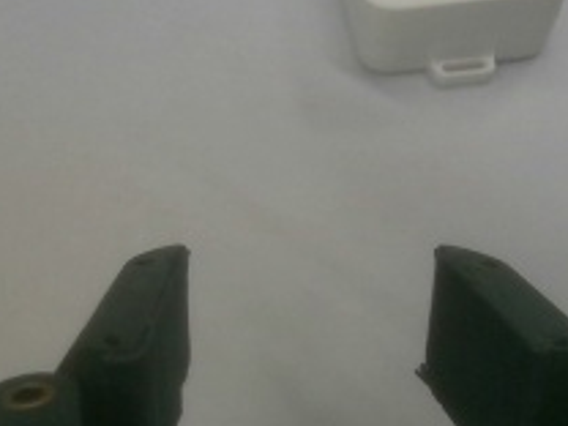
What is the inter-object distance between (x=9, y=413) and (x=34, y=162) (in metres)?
0.156

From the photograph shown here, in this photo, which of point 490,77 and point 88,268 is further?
point 490,77

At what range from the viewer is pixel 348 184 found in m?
0.192

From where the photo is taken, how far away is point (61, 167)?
0.201 m

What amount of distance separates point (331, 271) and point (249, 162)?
50mm

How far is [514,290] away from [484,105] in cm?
14.2

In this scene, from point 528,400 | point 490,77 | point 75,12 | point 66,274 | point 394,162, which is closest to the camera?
point 528,400

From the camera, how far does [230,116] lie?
21.4 centimetres

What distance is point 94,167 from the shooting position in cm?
20.0

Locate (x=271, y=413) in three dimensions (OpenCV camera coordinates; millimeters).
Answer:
(-3, 51, 146)

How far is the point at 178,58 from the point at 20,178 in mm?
78

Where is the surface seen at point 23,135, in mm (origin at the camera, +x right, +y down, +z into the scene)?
(-94, -28, 212)

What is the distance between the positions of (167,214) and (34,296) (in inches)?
1.85

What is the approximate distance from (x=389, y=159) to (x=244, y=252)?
0.059 m

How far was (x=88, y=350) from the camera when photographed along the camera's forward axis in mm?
70

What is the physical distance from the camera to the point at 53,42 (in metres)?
0.245

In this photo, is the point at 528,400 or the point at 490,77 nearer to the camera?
the point at 528,400

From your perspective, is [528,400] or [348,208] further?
[348,208]

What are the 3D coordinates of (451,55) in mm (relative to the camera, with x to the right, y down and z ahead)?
(60, -56, 219)

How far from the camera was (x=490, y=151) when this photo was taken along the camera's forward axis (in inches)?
7.84

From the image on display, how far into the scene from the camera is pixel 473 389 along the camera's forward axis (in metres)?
0.085

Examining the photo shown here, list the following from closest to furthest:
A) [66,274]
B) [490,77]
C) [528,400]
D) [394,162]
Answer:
[528,400]
[66,274]
[394,162]
[490,77]

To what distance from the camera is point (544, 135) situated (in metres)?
0.203
